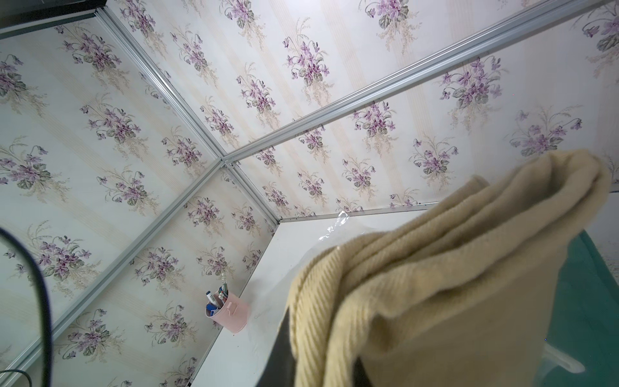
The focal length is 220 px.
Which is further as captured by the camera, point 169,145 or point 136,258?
point 169,145

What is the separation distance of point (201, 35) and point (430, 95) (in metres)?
0.668

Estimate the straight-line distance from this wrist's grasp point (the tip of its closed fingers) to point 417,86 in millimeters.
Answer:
581

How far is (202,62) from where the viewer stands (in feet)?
2.305

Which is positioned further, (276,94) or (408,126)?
(276,94)

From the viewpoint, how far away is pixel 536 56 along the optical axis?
0.420 metres

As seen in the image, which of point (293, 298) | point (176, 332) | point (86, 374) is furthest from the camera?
point (176, 332)

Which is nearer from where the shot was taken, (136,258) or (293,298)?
(293,298)

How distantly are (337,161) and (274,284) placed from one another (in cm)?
47.3

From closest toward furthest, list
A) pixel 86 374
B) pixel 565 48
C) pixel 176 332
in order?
pixel 565 48, pixel 86 374, pixel 176 332

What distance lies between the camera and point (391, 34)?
48.8 cm

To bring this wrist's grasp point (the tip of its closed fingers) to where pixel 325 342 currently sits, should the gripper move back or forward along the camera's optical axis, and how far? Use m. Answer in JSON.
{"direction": "back", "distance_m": 0.025}

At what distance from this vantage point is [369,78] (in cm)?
55.9

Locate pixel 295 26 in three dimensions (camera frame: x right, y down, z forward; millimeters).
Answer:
(-40, -390, 547)

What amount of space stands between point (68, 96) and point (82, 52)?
0.456 ft

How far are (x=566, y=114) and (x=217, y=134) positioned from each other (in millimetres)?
1022

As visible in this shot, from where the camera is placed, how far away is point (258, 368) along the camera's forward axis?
1.982 ft

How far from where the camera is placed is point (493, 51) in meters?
0.439

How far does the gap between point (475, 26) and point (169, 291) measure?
42.51 inches

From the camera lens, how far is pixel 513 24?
40.6 cm

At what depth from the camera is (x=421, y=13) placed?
44.8cm

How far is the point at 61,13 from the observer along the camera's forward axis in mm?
605

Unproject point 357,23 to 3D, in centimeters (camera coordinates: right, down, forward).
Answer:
(10.5, -36.1, 49.8)

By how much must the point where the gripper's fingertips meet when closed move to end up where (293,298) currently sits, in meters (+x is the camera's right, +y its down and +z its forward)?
(-0.008, -0.013, -0.012)

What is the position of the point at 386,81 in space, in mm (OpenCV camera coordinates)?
(176, -244, 515)

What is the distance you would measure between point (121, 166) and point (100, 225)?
0.582 feet

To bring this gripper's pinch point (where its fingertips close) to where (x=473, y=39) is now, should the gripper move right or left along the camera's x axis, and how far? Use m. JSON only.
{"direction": "right", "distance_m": 0.325}
